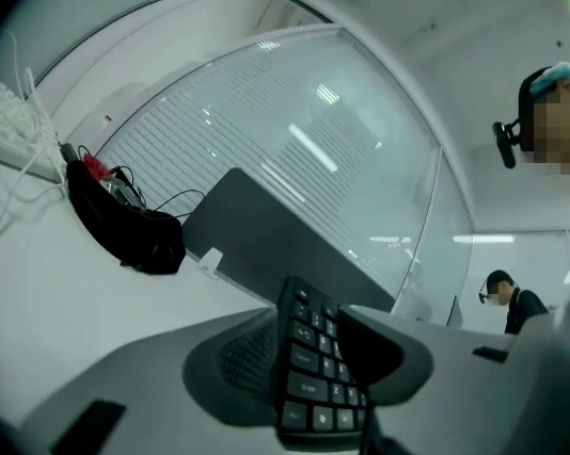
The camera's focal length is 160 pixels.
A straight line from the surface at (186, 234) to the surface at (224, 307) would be 0.204 metres long.
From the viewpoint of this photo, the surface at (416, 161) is 0.774 metres away.
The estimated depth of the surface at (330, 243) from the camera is 0.475 metres.
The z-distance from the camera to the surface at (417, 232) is 0.705 metres.
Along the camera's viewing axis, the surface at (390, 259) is 0.610 metres out.
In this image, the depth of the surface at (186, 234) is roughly 0.361 metres.
